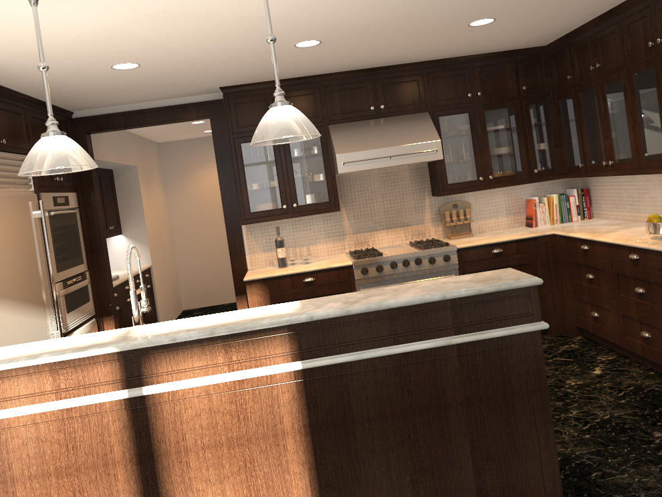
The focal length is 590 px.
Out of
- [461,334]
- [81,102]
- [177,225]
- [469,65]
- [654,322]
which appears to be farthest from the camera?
[177,225]

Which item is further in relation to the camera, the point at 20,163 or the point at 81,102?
the point at 81,102

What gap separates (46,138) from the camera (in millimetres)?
2453

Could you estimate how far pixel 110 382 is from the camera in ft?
7.72

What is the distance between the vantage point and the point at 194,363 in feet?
7.80

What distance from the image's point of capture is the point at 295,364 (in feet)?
7.83

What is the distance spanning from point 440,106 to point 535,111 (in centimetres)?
91

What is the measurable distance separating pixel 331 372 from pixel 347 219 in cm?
337

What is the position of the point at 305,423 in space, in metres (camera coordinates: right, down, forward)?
(-0.10, 0.70, 2.44)

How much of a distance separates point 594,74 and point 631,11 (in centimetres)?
67

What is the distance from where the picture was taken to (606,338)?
4667 mm

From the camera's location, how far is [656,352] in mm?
4027

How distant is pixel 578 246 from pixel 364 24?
2562 mm

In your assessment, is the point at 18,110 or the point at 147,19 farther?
the point at 18,110

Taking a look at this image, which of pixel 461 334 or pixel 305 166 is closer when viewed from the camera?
pixel 461 334

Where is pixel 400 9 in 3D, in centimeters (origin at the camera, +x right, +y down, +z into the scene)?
(43, -146, 351)

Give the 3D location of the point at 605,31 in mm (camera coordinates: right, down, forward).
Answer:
(2110, -1666, 4404)

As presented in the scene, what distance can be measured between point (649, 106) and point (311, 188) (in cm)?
276

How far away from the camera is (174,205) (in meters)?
9.02

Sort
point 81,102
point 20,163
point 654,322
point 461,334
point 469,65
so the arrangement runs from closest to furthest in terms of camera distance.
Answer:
point 461,334 < point 654,322 < point 20,163 < point 81,102 < point 469,65

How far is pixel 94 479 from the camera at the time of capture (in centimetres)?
239

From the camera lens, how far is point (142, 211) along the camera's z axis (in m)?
7.48

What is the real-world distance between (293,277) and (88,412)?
283 cm
